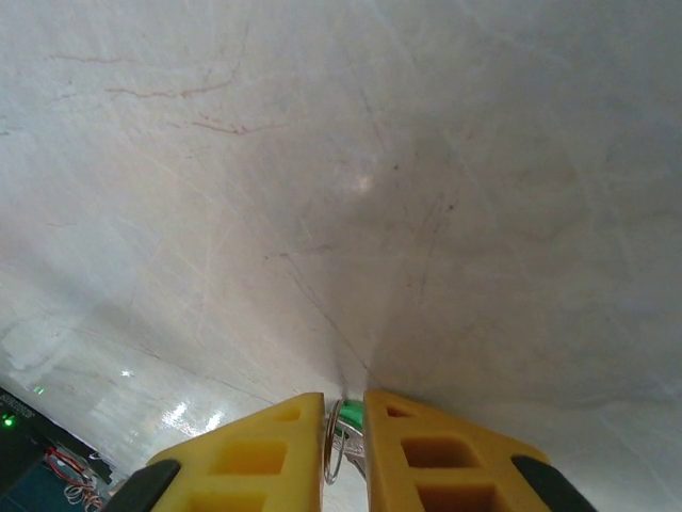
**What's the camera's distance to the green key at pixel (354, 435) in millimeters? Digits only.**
105

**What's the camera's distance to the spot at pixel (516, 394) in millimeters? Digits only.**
71

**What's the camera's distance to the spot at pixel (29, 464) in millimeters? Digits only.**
399

